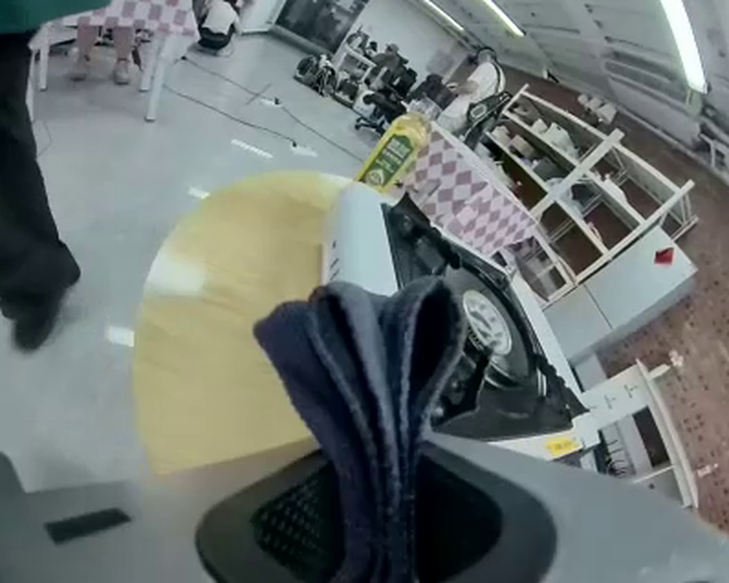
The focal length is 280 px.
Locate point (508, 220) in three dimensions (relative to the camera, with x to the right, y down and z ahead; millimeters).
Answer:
(751, -374, 1314)

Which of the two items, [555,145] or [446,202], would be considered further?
[555,145]

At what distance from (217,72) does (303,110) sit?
1.02 m

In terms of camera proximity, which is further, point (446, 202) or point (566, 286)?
point (566, 286)

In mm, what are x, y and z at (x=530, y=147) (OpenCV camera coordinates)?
(2171, -1922, 3054)

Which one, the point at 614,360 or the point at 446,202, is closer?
the point at 446,202

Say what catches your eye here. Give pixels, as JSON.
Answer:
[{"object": "folded cloth", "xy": [369, 373]}, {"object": "stove", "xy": [486, 323]}]

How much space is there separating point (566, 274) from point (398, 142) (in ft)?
8.17

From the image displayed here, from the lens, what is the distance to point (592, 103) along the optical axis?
2272 mm

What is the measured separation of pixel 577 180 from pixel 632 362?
2.02m

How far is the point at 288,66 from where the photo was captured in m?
3.82

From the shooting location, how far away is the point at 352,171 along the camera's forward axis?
2424 mm

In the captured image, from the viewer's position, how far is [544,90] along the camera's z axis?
350.0 centimetres

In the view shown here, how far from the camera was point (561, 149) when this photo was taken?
8.627 feet

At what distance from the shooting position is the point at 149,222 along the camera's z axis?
99.9cm

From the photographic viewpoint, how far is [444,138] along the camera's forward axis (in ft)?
4.14

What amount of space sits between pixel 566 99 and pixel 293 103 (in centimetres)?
400.4

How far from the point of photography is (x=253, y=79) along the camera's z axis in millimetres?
2620
